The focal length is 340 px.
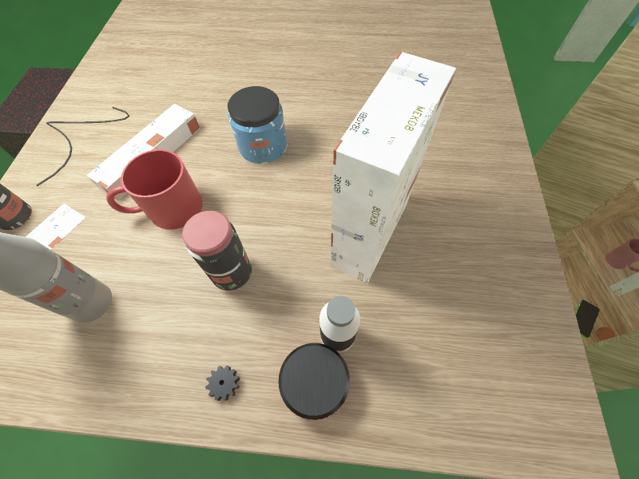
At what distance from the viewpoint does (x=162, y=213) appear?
1.650ft

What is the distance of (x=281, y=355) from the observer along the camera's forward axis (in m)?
0.448

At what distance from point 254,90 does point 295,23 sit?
381 millimetres

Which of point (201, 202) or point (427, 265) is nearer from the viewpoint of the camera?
point (427, 265)

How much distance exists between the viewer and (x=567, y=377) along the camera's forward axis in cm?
43.0

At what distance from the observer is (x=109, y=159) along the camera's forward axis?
56.9 cm

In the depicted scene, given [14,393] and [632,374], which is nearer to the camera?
[14,393]

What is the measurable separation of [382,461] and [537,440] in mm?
185

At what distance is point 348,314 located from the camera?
1.162 ft

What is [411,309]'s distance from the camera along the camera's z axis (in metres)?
0.475

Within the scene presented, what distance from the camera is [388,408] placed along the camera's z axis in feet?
1.366

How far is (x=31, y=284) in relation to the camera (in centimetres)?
36.6

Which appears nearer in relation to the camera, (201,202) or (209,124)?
(201,202)

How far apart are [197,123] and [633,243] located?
1.407 m

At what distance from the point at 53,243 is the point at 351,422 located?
0.518 m

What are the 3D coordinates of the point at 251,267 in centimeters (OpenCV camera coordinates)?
(-10.0, 4.1, 49.7)

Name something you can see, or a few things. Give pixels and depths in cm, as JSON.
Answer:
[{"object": "jar", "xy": [257, 124], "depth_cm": 52.5}, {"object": "can", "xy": [314, 381], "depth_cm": 40.0}, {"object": "box", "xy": [383, 160], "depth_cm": 28.6}, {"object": "mug", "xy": [156, 180], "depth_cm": 55.2}]

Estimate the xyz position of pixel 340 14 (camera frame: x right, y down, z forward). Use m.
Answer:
(0.051, -0.545, 0.826)
